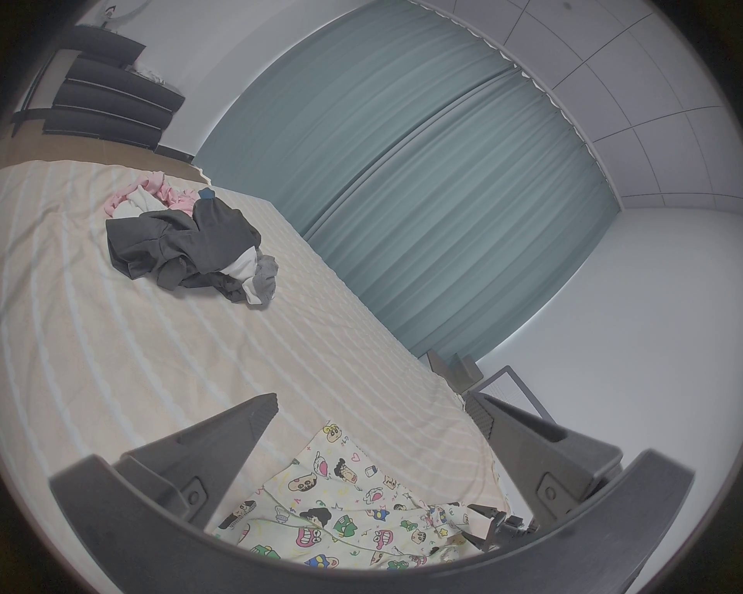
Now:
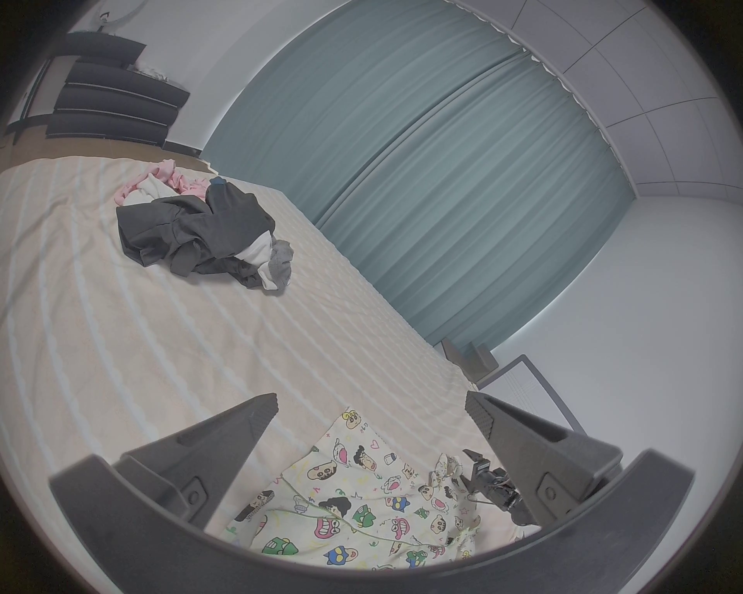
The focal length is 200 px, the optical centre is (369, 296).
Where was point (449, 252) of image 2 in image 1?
[434, 265]
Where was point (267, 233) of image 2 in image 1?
[252, 249]
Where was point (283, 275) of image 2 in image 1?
[267, 290]
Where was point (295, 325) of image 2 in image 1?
[278, 339]
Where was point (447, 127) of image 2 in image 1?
[436, 142]
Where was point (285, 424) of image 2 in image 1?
[266, 437]
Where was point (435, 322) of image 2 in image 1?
[421, 333]
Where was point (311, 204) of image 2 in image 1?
[300, 214]
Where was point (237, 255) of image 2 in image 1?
[222, 270]
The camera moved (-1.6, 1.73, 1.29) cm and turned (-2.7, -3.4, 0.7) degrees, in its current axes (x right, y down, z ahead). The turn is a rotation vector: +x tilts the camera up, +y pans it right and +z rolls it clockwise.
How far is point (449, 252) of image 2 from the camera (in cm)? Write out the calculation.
In image 1: (434, 265)
Lens distortion: small
With the camera's turn undone = (434, 265) rotated by (2.7, 3.4, -0.7) degrees = (448, 254)
Parallax in y = 254 - 252 = 2 px, too small to triangulate
Depth by eye ≈ 136.1 cm
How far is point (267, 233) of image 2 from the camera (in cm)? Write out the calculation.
In image 1: (252, 249)
Lens distortion: too large to triangulate
Depth by eye ≈ 43.5 cm
